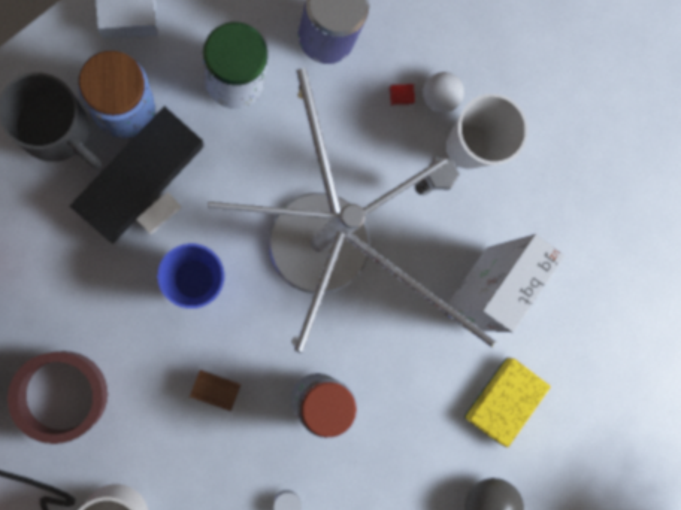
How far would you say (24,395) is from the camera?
108.4 cm

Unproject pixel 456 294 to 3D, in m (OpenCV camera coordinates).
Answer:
(0.133, 0.045, 1.144)

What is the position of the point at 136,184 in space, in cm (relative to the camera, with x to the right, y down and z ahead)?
(-21.7, -7.5, 107.7)

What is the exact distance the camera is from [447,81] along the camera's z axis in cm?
112.5

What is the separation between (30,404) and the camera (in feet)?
3.595

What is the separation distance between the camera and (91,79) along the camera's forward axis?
1.000m

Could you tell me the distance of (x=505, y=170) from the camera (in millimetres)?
1173

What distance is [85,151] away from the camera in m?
1.047

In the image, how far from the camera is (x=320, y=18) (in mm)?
1034

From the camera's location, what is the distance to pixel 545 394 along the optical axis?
3.716 ft

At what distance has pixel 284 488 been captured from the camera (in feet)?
3.676

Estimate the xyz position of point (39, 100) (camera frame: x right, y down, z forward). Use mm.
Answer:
(-330, -169, 1113)
